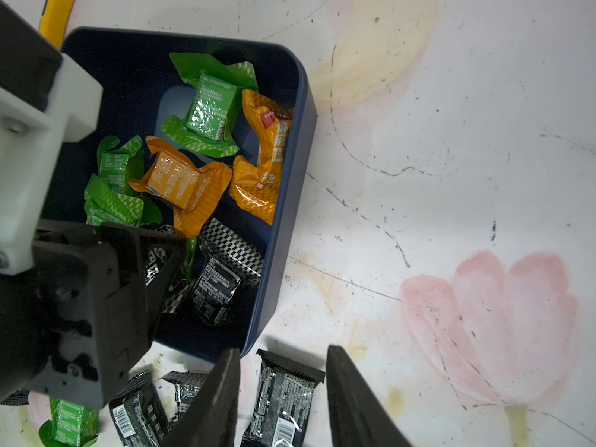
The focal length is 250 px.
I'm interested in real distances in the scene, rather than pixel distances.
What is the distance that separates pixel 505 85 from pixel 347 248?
0.146 meters

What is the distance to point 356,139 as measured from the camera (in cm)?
19.3

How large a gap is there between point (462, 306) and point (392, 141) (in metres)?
0.120

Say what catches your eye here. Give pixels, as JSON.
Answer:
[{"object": "box", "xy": [303, 155]}]

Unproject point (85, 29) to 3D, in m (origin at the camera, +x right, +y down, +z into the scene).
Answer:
(-0.149, -0.127, 0.162)

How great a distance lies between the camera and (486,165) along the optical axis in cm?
18.0

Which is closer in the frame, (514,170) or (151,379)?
(514,170)

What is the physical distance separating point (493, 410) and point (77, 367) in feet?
0.823

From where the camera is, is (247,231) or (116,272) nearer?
(116,272)

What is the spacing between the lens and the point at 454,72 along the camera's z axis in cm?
18.1

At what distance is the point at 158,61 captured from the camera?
0.642 feet

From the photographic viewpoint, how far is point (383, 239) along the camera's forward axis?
193 millimetres

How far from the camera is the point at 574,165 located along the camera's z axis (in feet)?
0.566

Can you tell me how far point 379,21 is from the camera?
188 mm

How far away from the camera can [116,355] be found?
106mm

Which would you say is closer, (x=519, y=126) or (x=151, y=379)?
(x=519, y=126)

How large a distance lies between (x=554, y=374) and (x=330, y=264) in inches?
6.18

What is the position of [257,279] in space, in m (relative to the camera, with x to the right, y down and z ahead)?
(-0.033, 0.041, 0.196)
